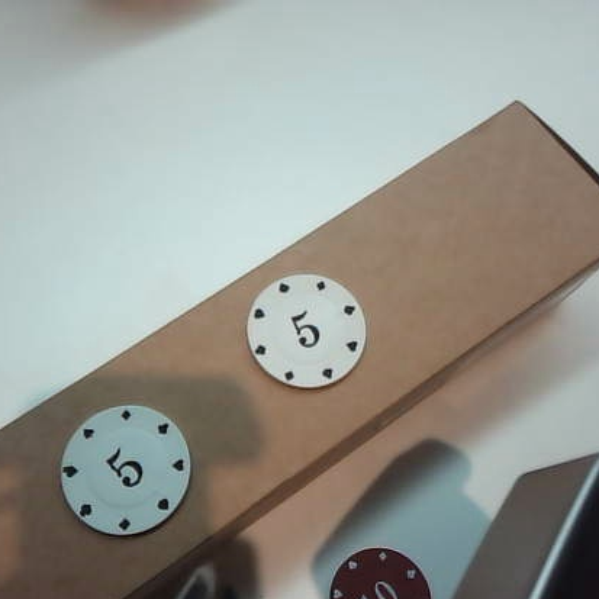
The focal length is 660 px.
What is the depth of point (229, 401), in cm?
20.7
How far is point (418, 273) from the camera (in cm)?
22.1
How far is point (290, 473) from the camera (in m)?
0.201
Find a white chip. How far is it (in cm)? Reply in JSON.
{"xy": [125, 467], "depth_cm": 19.8}
